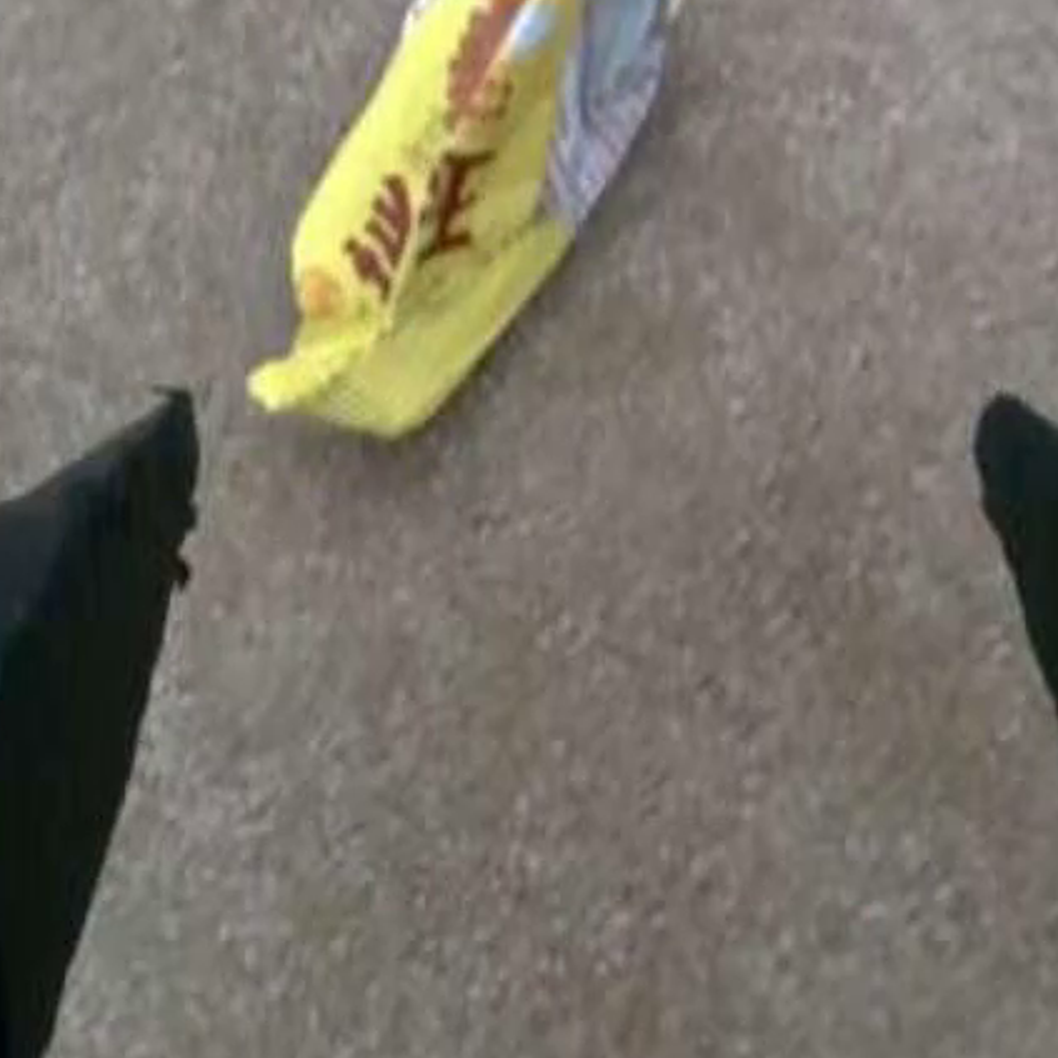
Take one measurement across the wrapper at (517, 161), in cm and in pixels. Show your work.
Physical size ≈ 4.9 cm
Edges: (376, 86), (596, 203)
Apparent size = √((596 − 376)² + (203 − 86)²) = 249 px
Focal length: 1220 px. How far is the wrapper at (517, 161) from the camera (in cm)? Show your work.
Depth = focal length × physical size ÷ apparent size = 1220 × 4.9 ÷ 249 = 24.0 cm
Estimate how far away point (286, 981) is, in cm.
20.8
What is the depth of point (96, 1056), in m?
0.212
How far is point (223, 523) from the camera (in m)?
0.244
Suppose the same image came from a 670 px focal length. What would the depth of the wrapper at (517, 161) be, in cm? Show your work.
Depth = focal length × physical size ÷ apparent size = 670 × 4.9 ÷ 249 = 13.2 cm
